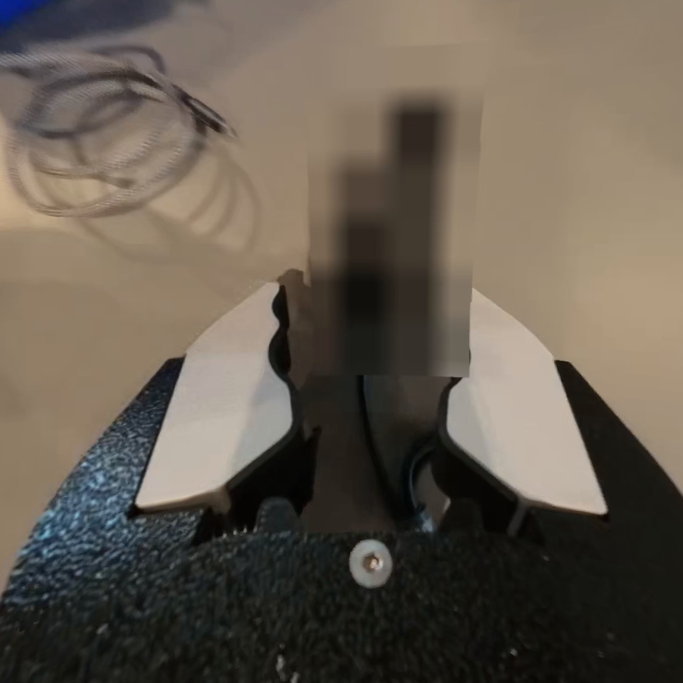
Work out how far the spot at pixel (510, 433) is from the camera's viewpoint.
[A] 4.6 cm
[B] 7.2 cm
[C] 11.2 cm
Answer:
B
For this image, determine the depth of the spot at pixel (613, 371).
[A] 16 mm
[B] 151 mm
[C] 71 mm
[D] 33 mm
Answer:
B
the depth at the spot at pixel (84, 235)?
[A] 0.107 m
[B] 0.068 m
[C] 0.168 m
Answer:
C
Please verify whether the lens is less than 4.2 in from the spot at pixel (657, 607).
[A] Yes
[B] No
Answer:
A
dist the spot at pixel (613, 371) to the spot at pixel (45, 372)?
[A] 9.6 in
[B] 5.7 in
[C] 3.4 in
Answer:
A
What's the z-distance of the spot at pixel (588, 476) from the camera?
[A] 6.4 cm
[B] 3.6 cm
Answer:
A
